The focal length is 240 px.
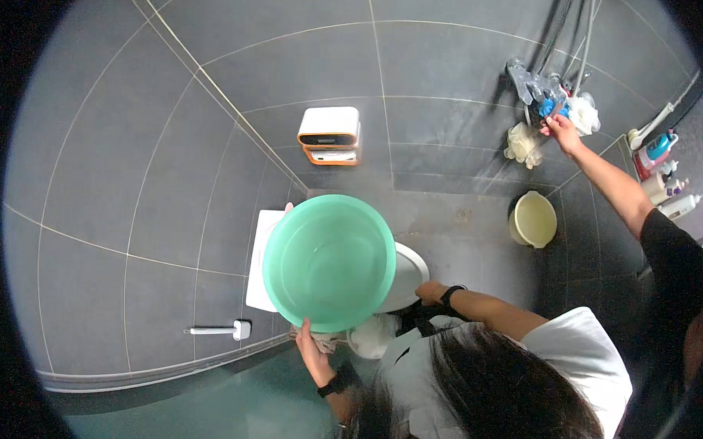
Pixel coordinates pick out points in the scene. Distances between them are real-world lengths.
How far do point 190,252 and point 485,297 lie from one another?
2.880 feet

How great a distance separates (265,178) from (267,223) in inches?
13.67

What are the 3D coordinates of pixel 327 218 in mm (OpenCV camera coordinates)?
(-65, -4, 643)

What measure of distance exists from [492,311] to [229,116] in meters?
1.081

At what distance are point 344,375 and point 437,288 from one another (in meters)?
0.319

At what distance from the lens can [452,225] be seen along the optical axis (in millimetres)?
1461

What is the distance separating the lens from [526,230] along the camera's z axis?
1160 mm

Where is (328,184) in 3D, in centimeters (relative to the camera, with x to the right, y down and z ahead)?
(-15.0, -22.5, 152.9)

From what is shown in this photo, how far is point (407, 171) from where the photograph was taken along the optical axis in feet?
4.153

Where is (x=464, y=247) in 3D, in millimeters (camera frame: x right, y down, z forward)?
(729, 181, 1408)

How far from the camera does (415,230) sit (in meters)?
1.501

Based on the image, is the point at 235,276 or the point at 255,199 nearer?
the point at 235,276

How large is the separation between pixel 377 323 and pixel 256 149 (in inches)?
40.60

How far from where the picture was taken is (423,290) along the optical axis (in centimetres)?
61.2

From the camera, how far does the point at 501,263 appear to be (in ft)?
4.251

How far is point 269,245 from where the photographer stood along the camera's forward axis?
1.982ft

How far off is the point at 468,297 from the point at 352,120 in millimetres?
692

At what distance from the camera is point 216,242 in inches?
31.89

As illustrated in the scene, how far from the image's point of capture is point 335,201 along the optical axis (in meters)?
0.594
